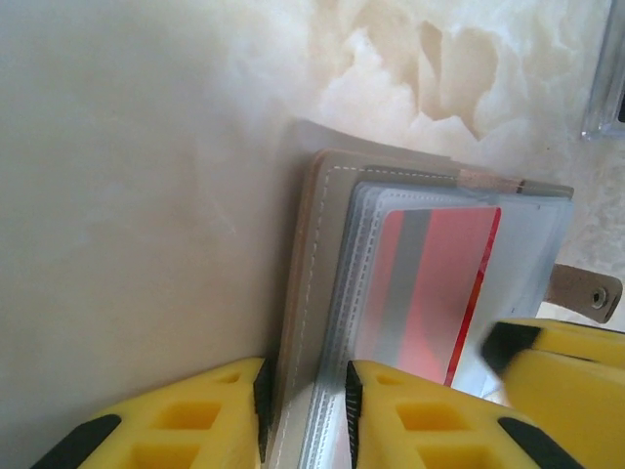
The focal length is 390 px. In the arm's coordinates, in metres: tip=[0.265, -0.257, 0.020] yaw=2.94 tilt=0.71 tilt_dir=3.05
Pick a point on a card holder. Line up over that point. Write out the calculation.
Card holder: at (317, 292)
Where the gripper would land: (309, 378)
Offset right in the image ≈ 0.001 m
Offset up in the image ≈ 0.024 m
Image right, in the arm's axes = (cos(yaw), sin(yaw)) = (cos(2.94), sin(2.94)) = (-0.980, 0.200)
Image up, in the arm's axes = (-sin(yaw), cos(yaw)) = (-0.200, -0.980)
Move = offset right · image right + offset up · image up = 0.001 · (-0.980, 0.200) + 0.024 · (-0.200, -0.980) = (-0.006, -0.023) m
Target = tip + move = (0.265, -0.257) + (-0.006, -0.023) = (0.259, -0.280) m
Distance to move = √((-0.006)² + (-0.023)²) = 0.024 m
Already lined up (within 0.02 m)? 0.024 ≥ 0.02, so no
